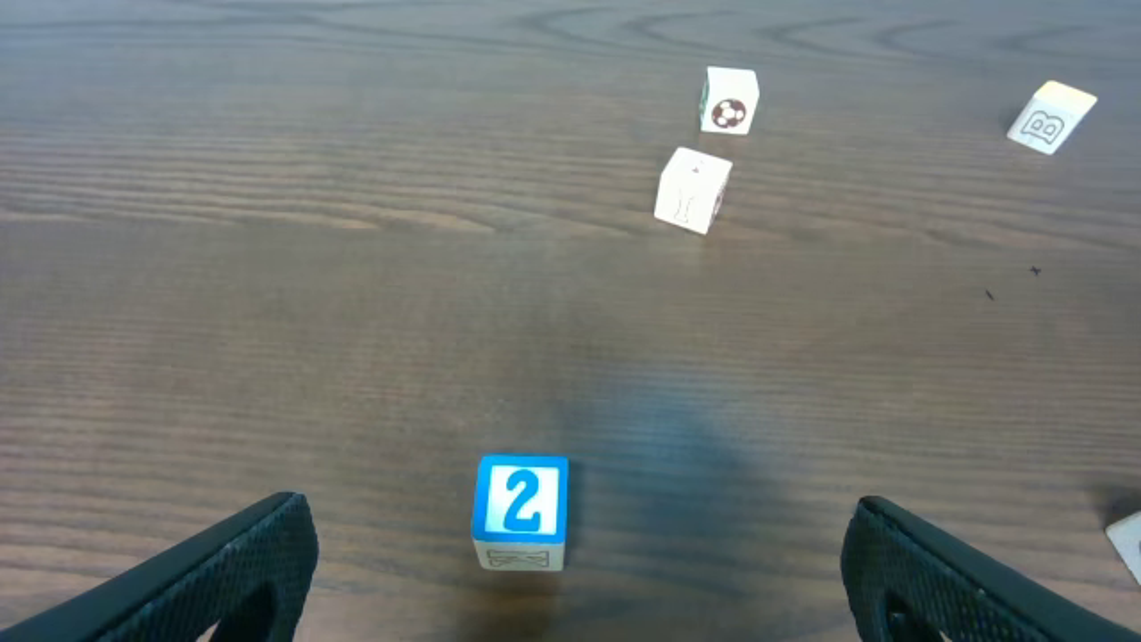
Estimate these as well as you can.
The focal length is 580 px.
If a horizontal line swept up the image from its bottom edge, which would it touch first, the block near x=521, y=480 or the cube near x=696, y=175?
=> the block
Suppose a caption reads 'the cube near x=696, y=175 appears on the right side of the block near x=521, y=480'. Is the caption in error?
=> no
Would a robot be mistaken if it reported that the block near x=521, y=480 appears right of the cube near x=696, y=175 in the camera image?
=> yes
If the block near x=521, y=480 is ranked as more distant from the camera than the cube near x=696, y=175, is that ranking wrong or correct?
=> wrong
